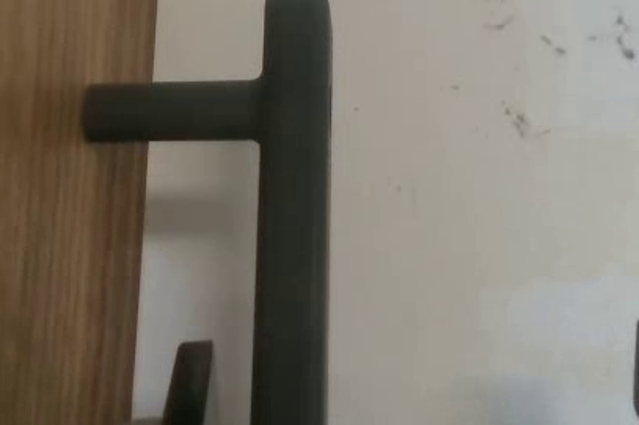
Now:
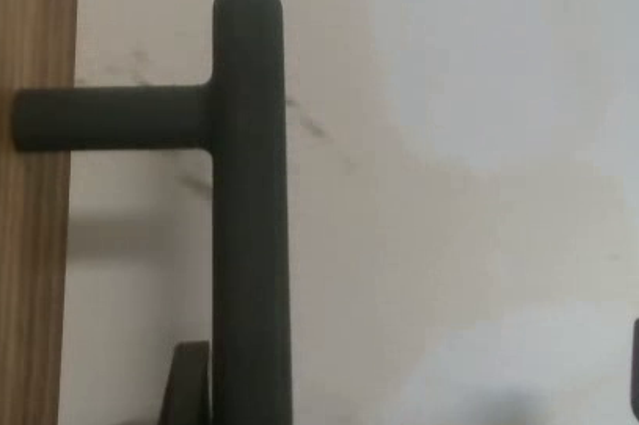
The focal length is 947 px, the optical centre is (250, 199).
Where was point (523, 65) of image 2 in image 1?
out of view
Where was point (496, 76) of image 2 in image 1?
out of view
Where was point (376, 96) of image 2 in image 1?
out of view
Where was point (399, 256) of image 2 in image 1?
out of view
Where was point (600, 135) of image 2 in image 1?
out of view
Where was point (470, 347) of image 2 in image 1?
out of view
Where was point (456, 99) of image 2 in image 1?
out of view
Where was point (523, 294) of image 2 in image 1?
out of view
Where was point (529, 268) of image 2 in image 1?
out of view
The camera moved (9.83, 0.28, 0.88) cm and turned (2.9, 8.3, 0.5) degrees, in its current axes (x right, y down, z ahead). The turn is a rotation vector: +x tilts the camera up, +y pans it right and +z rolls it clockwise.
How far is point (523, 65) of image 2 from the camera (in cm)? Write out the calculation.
Match in image 1: out of view, so can't triangulate
Estimated depth ~ 26.5 cm
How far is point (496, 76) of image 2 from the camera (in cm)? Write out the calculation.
Match in image 1: out of view, so can't triangulate
Estimated depth ~ 26.4 cm
